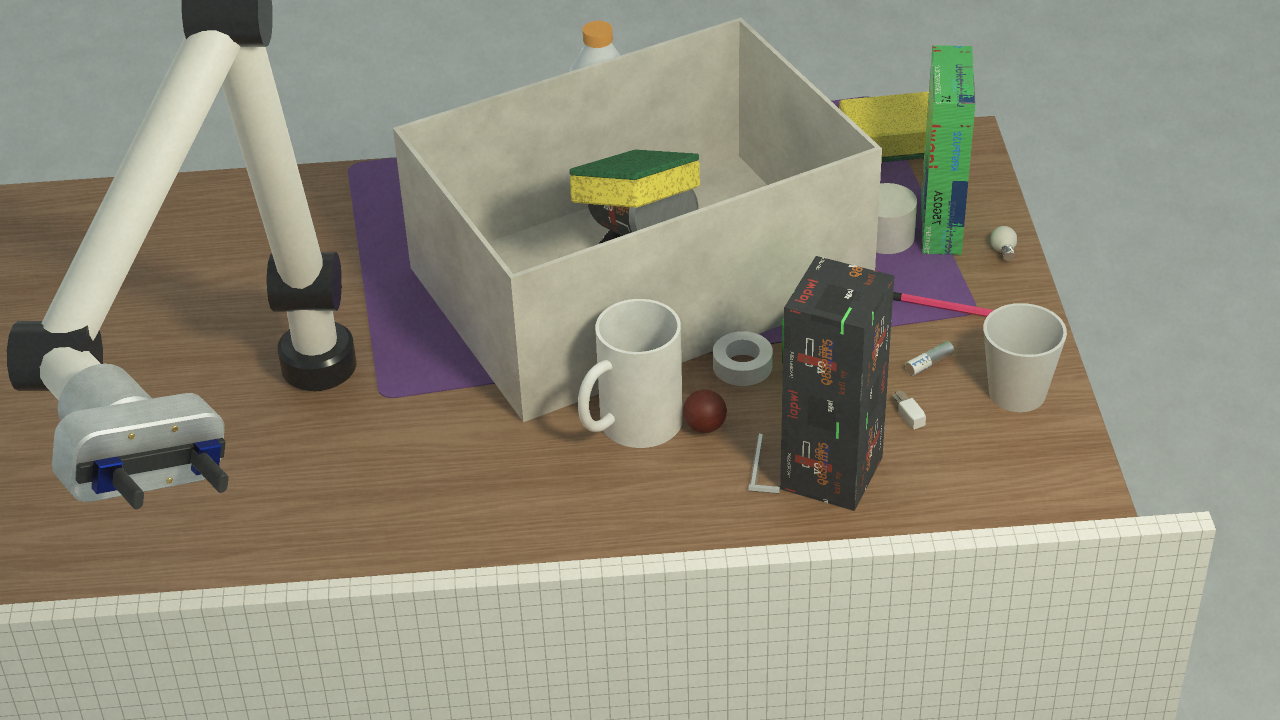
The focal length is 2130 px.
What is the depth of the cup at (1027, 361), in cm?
197.1
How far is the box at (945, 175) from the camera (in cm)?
209.9
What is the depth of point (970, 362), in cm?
200.3
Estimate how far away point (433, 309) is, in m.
2.081
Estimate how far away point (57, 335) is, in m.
1.632
